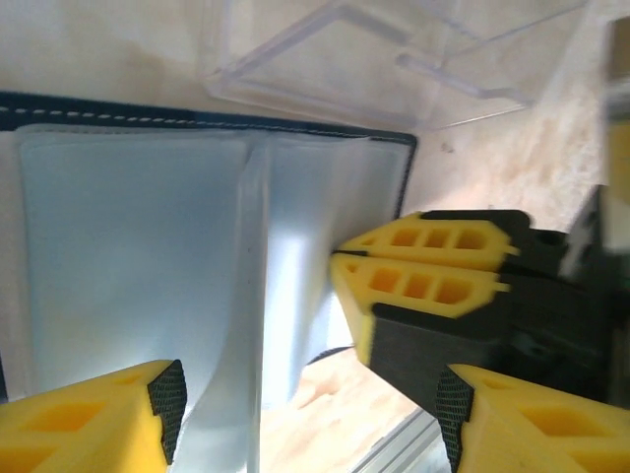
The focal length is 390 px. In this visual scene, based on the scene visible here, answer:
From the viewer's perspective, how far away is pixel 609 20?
0.899ft

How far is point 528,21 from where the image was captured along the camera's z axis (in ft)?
0.666

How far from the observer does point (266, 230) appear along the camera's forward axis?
127 mm

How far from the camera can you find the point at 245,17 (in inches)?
4.13

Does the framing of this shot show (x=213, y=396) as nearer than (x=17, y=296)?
No

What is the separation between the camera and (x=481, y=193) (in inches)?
9.33

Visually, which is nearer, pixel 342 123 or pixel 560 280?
pixel 560 280

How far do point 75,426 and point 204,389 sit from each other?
0.226 ft

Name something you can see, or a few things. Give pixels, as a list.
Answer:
- clear acrylic stand [374, 50]

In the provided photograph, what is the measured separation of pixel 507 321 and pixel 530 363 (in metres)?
0.011

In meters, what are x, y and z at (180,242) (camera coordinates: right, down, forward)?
(-0.037, 0.001, 0.112)

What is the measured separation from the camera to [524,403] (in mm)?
70

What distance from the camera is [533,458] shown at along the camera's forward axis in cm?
5.7

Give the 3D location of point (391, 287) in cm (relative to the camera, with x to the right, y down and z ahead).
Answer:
(2.9, 1.6, 13.4)

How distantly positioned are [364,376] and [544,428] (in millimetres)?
154

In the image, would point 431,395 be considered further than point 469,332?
Yes

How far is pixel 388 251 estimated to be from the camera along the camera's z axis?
0.142 metres

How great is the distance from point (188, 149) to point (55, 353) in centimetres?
6.3
